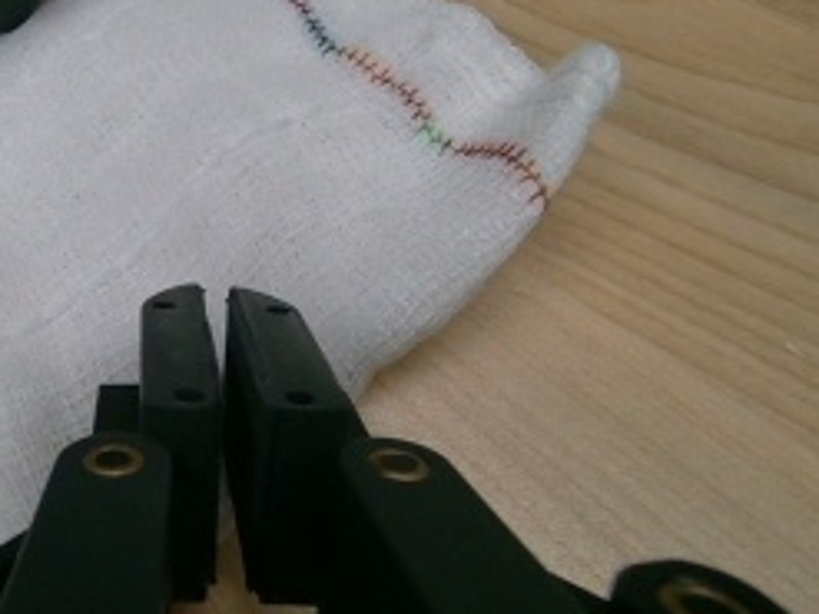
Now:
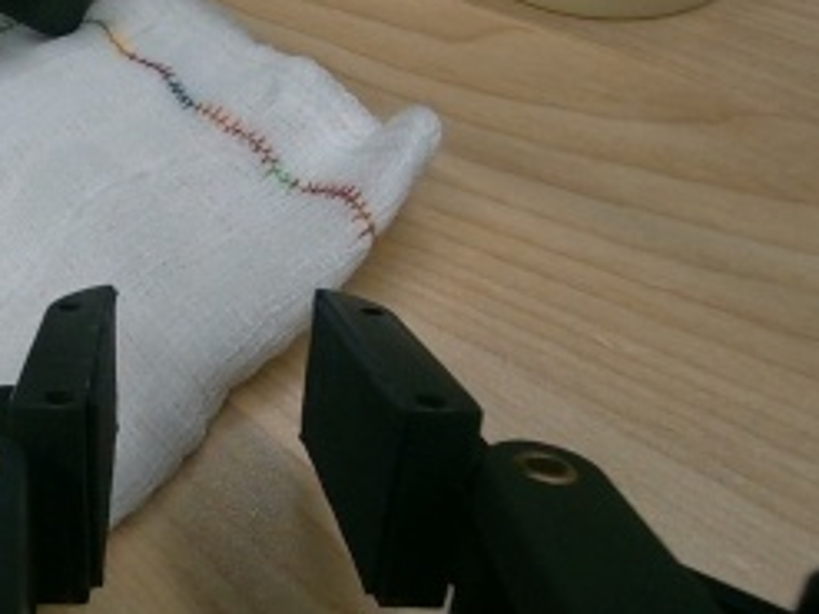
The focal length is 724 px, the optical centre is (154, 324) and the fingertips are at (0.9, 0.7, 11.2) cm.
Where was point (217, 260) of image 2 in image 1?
[363, 228]
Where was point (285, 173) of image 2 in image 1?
[438, 132]
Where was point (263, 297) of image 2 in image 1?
[417, 273]
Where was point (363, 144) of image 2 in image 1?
[526, 97]
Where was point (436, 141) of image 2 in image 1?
[614, 80]
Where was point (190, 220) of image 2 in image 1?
[335, 180]
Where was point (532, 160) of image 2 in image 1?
[709, 141]
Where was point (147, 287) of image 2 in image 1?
[288, 255]
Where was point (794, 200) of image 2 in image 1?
out of view
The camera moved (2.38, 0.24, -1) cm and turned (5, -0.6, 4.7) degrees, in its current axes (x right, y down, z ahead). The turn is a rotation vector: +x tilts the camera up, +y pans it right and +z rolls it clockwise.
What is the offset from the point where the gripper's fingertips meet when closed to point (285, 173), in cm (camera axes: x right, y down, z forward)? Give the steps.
In image 1: (438, 132)
Lens distortion: small
Without the rotation = (438, 132) rotated by (-5, 0.6, -4.7) degrees = (427, 175)
Shift in x = 427 - 285 = 142 px
Pixels from centre = 427 - 154 = 273 px
Depth = (focal length * move right - pixels from centre * move ahead) / shift = (724 * 2.38 - 273 * (-1)) / 142 = (1723.12 - (-273)) / 142 = 1996.12 / 142 = 14.1 cm
Right of the camera = (x - centre x) * depth / focal length = (285 - 154) * 14.1 / 724 = 2.6 cm
Down from the camera = (y - centre y) * depth / focal length = (173 - 324) * 14.1 / 724 = -2.9 cm
From the fingertips = (right, down, depth) - fingertips = (2.6, -2.9, 14.1) - (0.9, 0.7, 11.2) = (1.7, -3.6, 2.9) cm
Between the fingers? no
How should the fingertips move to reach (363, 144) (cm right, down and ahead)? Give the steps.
In image 1: (526, 97)
Lens distortion: small
Without the rotation = (526, 97) rotated by (-5, 0.6, -4.7) degrees = (509, 135)
Shift in x = 509 - 363 = 146 px
Pixels from centre = 509 - 154 = 355 px
Depth = (focal length * move right - pixels from centre * move ahead) / shift = (724 * 2.38 - 355 * (-1)) / 146 = (1723.12 - (-355)) / 146 = 2078.12 / 146 = 14.2 cm
Right of the camera = (x - centre x) * depth / focal length = (363 - 154) * 14.2 / 724 = 4.1 cm
Down from the camera = (y - centre y) * depth / focal length = (144 - 324) * 14.2 / 724 = -3.5 cm
From the fingertips = (right, down, depth) - fingertips = (4.1, -3.5, 14.2) - (0.9, 0.7, 11.2) = (3.2, -4.2, 3.0) cm
Between the fingers? no
